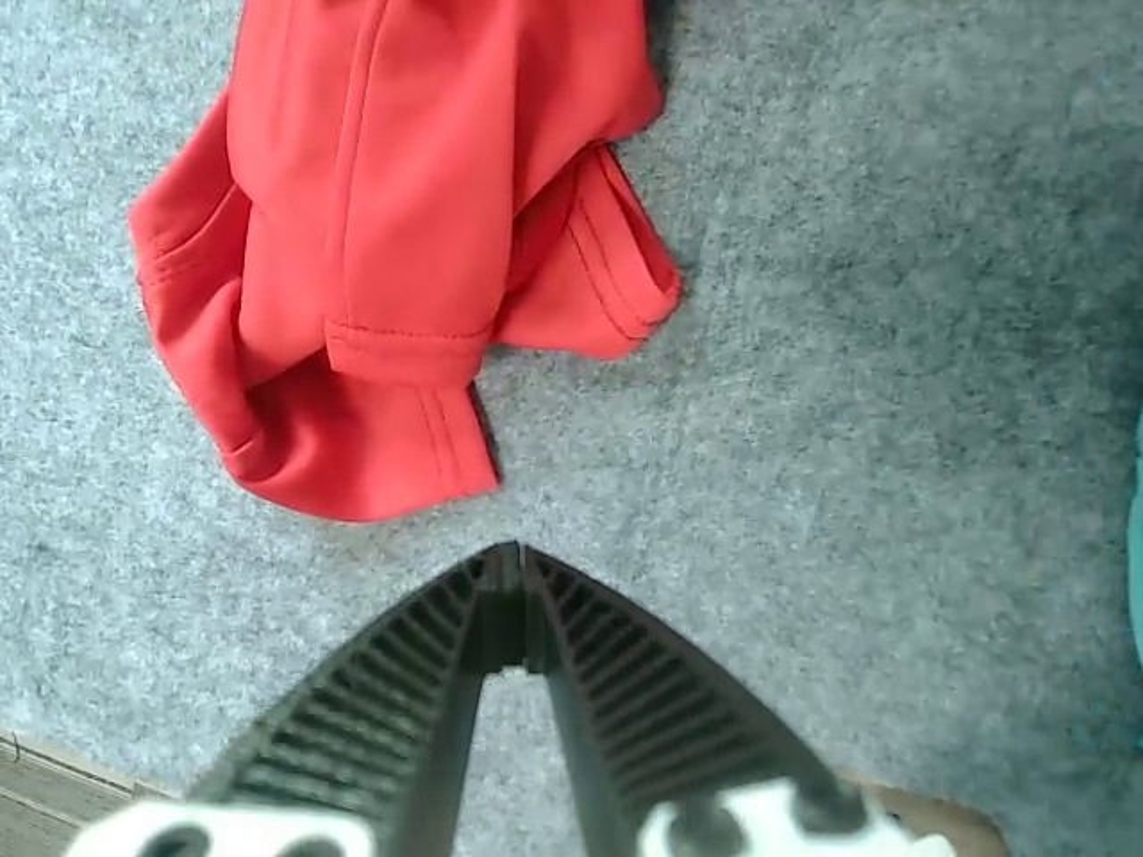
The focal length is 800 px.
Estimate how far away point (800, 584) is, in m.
0.25
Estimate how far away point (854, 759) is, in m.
0.25
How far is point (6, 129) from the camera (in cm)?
29.8
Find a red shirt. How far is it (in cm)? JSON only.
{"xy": [404, 216], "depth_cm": 21.1}
